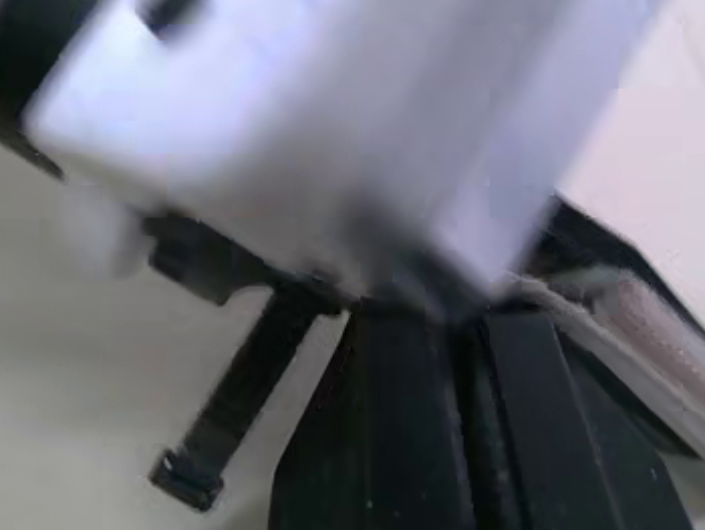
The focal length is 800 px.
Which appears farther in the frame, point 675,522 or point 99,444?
point 99,444

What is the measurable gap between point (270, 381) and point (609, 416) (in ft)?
0.214

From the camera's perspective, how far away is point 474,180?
7.9 cm

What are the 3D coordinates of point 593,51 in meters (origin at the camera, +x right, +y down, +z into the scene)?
(0.026, -0.023, 0.084)

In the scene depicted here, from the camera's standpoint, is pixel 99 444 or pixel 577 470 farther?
pixel 99 444

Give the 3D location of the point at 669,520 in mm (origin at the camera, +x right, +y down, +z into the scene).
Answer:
(25, 20, 62)

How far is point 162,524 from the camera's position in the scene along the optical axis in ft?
0.505

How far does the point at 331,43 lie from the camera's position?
0.066 metres

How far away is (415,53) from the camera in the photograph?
0.070m

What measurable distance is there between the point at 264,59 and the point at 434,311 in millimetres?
29

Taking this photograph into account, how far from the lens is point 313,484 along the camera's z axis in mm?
65

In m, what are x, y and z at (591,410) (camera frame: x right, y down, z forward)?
(0.021, 0.012, 0.069)

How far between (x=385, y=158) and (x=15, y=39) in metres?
0.063

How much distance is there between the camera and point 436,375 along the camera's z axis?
70mm

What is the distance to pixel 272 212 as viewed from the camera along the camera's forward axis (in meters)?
0.072

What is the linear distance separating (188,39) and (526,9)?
3.2 cm

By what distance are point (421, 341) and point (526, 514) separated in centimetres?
1.9

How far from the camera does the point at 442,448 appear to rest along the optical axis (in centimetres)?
6.5

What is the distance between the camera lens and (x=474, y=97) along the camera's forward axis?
75mm
